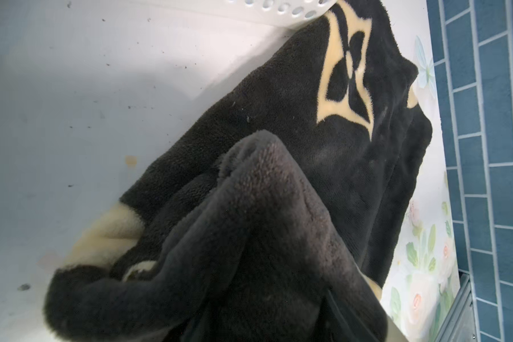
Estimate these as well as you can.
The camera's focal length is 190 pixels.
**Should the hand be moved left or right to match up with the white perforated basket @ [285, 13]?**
right

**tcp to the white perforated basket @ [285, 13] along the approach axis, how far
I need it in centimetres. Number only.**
11.6

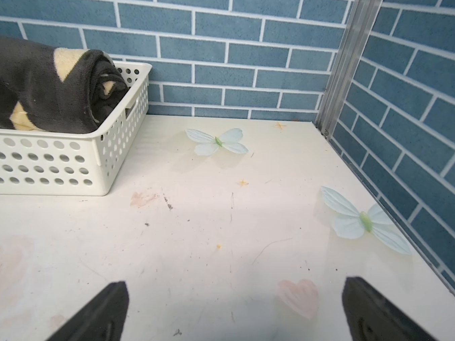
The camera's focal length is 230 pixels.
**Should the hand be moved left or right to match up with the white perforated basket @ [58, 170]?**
left

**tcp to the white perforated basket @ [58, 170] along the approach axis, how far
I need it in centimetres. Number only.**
15.3

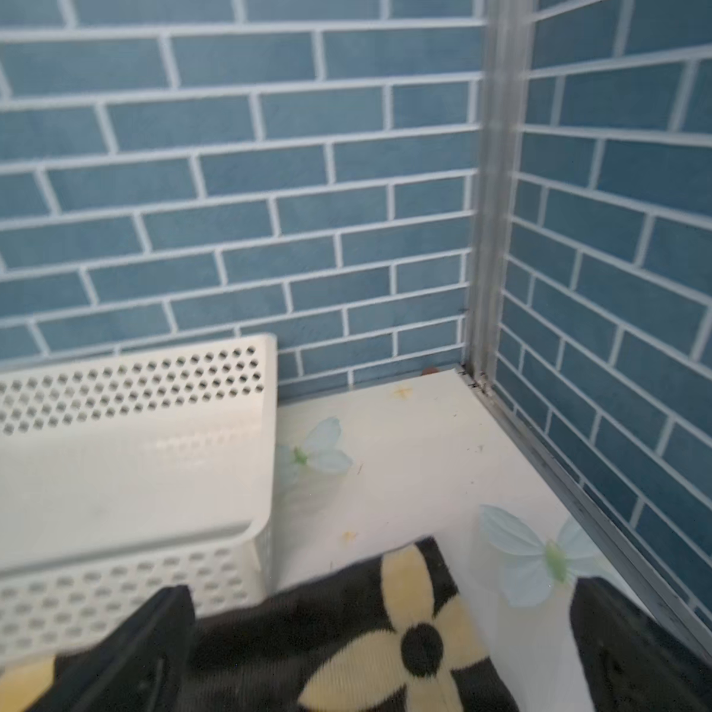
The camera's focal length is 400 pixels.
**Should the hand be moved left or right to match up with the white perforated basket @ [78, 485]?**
left

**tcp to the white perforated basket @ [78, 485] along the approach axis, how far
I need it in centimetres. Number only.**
23.1

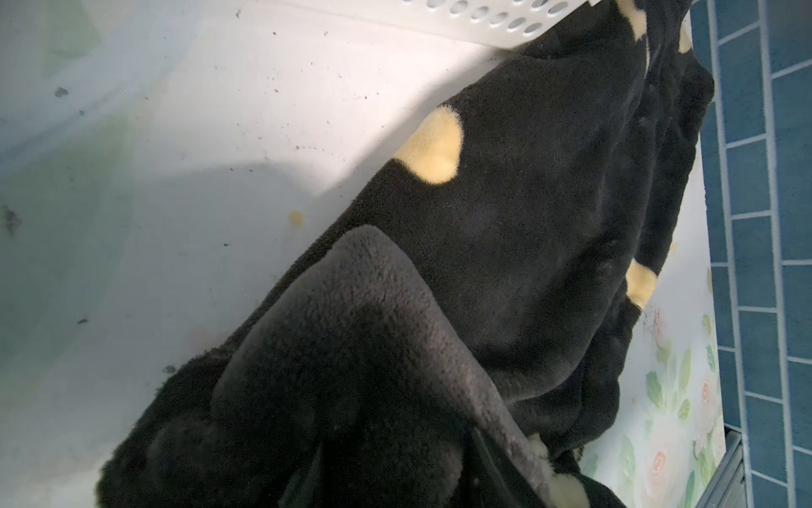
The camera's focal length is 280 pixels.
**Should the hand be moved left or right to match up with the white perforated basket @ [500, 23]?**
right

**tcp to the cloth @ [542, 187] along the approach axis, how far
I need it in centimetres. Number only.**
10.0

